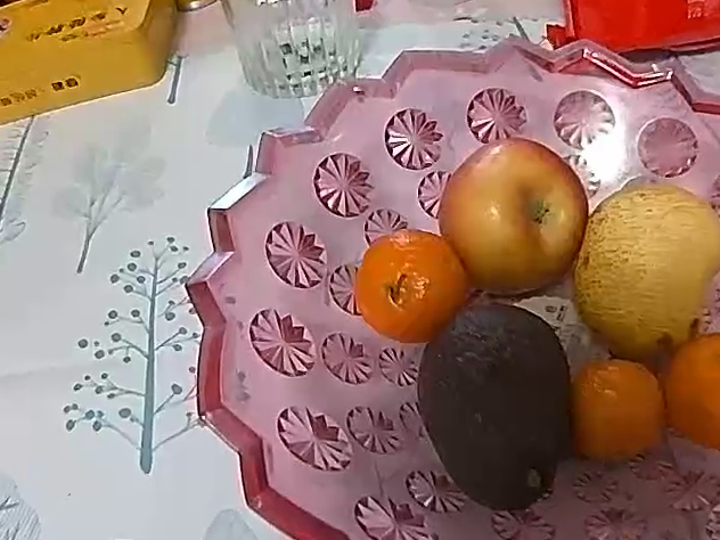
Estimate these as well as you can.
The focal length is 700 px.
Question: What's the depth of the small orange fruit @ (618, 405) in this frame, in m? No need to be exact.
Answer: 0.25m.

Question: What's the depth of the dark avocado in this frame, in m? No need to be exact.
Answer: 0.24m.

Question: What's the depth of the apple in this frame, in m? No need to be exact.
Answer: 0.27m.

